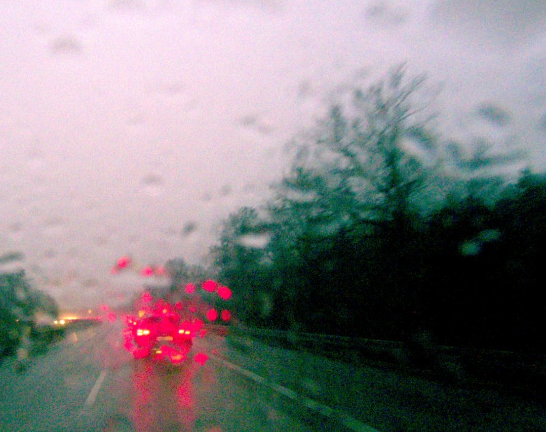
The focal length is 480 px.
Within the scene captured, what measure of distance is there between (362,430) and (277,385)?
4162mm

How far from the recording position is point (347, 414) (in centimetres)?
740

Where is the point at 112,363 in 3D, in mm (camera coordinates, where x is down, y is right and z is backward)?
(3973, -4350, -12548)

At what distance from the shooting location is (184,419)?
6.48 m

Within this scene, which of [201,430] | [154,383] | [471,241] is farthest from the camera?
[471,241]

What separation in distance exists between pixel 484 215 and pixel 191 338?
11544 millimetres

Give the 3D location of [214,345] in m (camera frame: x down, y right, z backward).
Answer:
(3.53, -1.53, -13.40)

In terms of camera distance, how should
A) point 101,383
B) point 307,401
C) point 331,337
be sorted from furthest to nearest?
point 331,337, point 101,383, point 307,401

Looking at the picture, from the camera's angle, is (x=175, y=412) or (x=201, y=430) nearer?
(x=201, y=430)

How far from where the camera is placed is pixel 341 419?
7100 millimetres

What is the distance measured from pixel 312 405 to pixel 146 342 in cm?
628

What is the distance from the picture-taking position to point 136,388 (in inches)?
493

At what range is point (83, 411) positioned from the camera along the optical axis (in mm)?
7028

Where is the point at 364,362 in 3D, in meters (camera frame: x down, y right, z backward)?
(4.42, 2.79, -15.52)

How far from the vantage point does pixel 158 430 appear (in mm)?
5837

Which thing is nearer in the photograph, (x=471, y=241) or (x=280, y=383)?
(x=280, y=383)

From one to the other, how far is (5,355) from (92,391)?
10.5m

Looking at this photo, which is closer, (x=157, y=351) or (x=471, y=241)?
(x=157, y=351)

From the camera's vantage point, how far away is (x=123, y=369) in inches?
496

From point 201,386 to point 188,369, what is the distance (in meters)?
0.62

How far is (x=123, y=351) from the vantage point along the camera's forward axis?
41.8 feet

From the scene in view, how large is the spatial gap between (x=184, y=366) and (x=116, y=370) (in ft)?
6.39

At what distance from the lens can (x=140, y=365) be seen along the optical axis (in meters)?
12.7
